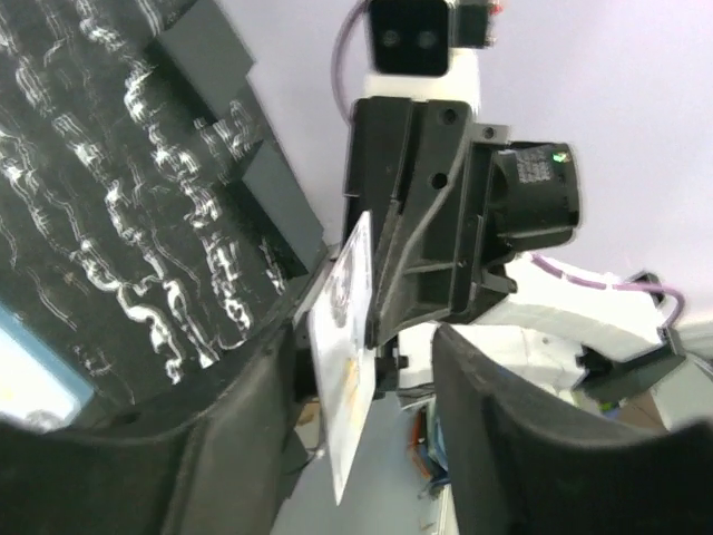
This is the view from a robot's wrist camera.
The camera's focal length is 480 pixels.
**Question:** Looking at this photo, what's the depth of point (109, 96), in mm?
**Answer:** 448 millimeters from the camera.

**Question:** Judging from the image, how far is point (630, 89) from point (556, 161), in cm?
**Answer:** My estimate is 40.0 centimeters.

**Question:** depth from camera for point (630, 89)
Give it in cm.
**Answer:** Its depth is about 58.5 centimeters.

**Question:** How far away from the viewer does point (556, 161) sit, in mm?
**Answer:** Somewhere near 287 millimeters.

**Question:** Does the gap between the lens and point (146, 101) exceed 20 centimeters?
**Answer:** yes

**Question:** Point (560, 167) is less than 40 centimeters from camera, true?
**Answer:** yes

